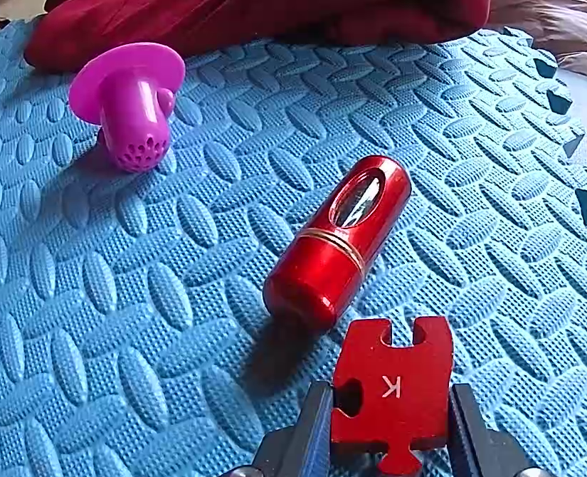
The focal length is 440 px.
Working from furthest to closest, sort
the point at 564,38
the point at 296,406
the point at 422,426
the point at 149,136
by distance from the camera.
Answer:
the point at 564,38
the point at 149,136
the point at 296,406
the point at 422,426

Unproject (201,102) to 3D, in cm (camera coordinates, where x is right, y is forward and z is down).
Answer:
(-5.2, 22.5, -7.3)

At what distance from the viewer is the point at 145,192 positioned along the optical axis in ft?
0.61

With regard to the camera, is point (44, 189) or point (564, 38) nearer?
point (44, 189)

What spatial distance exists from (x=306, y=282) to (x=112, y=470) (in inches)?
3.39

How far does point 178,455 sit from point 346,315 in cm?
7.3

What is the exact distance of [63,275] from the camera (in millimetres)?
161

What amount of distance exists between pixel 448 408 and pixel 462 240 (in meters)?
0.08

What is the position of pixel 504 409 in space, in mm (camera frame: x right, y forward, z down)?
(67, 121, 55)

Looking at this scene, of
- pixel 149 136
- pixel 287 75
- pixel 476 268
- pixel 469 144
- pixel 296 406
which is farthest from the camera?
pixel 287 75

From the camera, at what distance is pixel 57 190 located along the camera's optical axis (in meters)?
0.19

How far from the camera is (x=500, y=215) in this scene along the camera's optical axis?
17.3cm

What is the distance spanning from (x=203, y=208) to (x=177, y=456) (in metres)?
0.10

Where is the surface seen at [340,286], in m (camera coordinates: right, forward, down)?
(0.014, 0.129, 0.014)

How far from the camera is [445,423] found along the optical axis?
3.96 inches

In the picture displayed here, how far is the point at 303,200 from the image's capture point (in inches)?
7.03

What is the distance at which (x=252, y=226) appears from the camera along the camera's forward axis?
0.562 feet

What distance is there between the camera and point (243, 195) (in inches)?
7.13

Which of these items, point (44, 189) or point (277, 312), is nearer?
point (277, 312)

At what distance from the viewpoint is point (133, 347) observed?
0.14 metres

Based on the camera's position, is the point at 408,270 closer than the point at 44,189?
Yes

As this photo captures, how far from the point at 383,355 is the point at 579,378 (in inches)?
3.03

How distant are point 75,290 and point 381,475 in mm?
129
